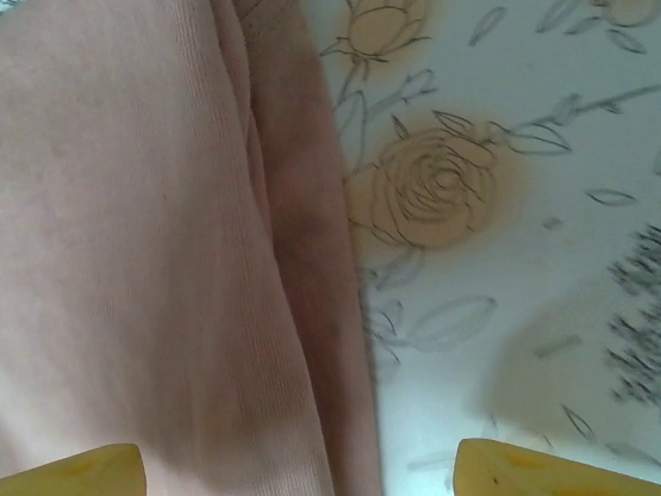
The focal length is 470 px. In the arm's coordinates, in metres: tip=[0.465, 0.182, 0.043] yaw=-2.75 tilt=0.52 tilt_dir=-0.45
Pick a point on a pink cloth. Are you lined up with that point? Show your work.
Pink cloth: at (88, 239)
Going straight down, the gripper lands at: (314, 446)
Error right in the image ≈ -0.059 m
Error up in the image ≈ 0.047 m
Image right, in the arm's axes = (cos(yaw), sin(yaw)) = (cos(-2.75), sin(-2.75)) = (-0.924, -0.382)
Image up, in the arm's axes = (-sin(yaw), cos(yaw)) = (0.382, -0.924)
Move = error right · image right + error up · image up = -0.059 · (-0.924, -0.382) + 0.047 · (0.382, -0.924) = (0.072, -0.021) m
New position = tip + move = (0.465, 0.182) + (0.072, -0.021) = (0.537, 0.161) m
Distance to move = √(0.072² + (-0.021)²) = 0.075 m
Lined up (within 0.02 m)? 0.075 ≥ 0.02, so no
